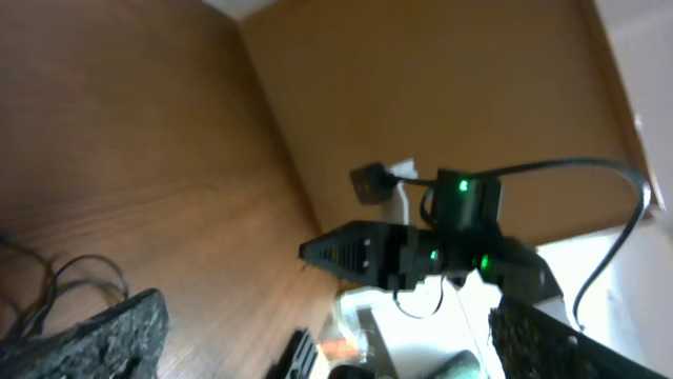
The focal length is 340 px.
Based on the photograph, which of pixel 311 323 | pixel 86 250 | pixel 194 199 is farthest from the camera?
pixel 311 323

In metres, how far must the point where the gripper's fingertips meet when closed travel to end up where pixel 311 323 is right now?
0.688

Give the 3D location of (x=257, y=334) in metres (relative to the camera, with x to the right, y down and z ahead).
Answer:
(-0.128, 0.230, 0.543)

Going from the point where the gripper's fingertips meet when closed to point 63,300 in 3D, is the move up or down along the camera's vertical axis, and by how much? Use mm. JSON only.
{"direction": "down", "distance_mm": 65}

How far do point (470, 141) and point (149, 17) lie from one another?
730 millimetres

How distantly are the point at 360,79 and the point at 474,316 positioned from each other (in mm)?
2258

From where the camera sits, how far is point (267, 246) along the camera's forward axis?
0.669 metres

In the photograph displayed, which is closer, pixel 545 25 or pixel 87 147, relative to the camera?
pixel 87 147

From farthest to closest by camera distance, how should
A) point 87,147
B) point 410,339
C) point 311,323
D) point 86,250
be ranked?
1. point 410,339
2. point 311,323
3. point 87,147
4. point 86,250

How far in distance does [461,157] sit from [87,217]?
78.0 cm

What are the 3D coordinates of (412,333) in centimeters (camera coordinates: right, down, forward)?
(59.3, 112.3, 267.3)

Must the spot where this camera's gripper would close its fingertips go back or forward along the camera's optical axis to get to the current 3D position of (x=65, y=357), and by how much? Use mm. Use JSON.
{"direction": "back", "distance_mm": 36}

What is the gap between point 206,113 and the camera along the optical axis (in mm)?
631

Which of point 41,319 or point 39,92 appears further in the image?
point 39,92

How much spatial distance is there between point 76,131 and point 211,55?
16.68 inches

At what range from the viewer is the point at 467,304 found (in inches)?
99.57

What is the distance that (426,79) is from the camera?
856 millimetres

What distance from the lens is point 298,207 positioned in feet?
2.887

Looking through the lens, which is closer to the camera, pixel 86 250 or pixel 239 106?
pixel 86 250

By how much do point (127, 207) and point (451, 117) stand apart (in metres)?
0.732

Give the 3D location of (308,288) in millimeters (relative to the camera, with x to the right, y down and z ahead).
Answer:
(-65, 224, 775)

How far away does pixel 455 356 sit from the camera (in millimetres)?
2432

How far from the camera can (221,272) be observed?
0.515m

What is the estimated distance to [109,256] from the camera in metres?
0.357

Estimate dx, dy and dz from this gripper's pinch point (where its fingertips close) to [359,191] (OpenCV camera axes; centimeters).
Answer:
(2.5, -3.3, 28.2)

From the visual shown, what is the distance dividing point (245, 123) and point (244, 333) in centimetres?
44.8

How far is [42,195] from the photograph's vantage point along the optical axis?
0.316m
